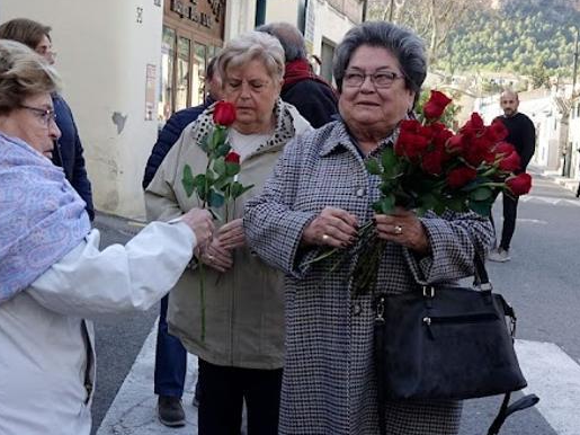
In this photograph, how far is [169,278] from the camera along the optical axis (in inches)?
85.9

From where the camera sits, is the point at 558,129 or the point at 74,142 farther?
the point at 558,129

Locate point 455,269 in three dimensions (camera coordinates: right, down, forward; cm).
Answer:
(50, 16, 269)

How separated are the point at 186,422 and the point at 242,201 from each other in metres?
1.88

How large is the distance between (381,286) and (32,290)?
1.12 metres

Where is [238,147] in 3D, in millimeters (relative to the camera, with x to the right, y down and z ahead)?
(-207, -279, 3537)

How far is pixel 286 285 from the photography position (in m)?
2.95

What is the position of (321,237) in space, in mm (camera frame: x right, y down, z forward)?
(93, 59, 2651)

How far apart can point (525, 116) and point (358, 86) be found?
8493 millimetres

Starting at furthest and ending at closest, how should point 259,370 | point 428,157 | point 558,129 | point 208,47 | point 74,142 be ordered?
point 558,129 → point 208,47 → point 74,142 → point 259,370 → point 428,157

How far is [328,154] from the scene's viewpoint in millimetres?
2893

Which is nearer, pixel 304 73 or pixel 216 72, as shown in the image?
pixel 216 72

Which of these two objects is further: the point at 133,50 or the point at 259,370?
the point at 133,50

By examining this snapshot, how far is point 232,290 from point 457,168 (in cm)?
127

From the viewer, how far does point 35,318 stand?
82.6 inches

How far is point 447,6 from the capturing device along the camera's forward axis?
29.7m

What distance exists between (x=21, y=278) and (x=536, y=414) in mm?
4126

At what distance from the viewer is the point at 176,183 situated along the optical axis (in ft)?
11.8

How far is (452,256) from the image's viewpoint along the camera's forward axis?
2660 mm

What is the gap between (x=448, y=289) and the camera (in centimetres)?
267

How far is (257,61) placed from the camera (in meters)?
3.40

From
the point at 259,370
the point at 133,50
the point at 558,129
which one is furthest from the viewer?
the point at 558,129

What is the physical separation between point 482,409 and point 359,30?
10.5ft
